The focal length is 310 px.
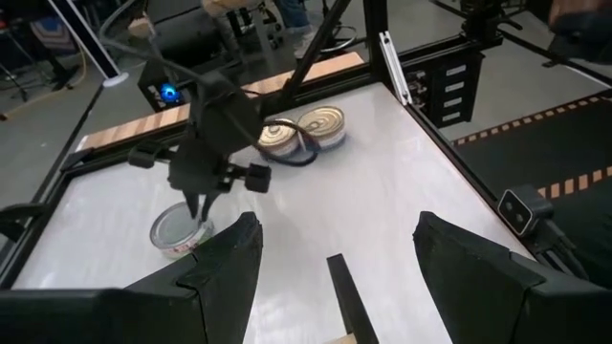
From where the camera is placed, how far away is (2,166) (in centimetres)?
260.6

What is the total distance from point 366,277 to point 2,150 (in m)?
3.831

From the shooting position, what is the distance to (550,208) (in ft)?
1.069

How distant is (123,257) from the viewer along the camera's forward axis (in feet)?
1.603

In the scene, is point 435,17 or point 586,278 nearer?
point 586,278

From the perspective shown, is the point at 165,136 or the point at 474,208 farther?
the point at 165,136

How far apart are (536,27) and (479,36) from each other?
2.467 m

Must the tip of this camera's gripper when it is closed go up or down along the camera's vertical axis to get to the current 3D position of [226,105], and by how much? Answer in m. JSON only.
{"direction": "up", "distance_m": 0.086}

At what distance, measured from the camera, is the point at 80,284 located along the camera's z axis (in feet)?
1.533

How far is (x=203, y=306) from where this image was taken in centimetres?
6.1

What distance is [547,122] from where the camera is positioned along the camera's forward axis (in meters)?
1.608

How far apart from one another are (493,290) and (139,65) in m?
4.248

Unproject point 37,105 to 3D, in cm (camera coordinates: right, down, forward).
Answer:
(-311.1, -79.7, 350.9)

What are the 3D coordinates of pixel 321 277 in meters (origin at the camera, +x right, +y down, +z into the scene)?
(0.016, 0.129, 0.389)

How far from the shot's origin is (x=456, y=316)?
0.264 ft

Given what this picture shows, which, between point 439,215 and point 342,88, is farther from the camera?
point 342,88

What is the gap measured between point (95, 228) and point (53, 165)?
251.8 centimetres

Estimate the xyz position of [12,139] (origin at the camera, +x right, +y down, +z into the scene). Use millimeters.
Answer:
(-2854, -339, 2952)

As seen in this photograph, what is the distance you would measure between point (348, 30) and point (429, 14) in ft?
3.198

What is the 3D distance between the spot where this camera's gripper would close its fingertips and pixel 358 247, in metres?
0.312

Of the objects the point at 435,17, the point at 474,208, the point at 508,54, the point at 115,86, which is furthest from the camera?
the point at 115,86

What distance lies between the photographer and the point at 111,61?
3370 mm

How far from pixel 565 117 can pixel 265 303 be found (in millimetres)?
1916

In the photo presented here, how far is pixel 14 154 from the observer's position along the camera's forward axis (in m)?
2.722

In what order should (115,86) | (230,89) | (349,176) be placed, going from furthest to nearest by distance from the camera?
(115,86) → (349,176) → (230,89)

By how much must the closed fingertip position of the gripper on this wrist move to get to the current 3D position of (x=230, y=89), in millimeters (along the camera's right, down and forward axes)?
(-85, -101, 186)

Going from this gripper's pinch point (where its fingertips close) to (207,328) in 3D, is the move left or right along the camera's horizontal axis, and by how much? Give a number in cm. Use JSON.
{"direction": "left", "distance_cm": 3.1}
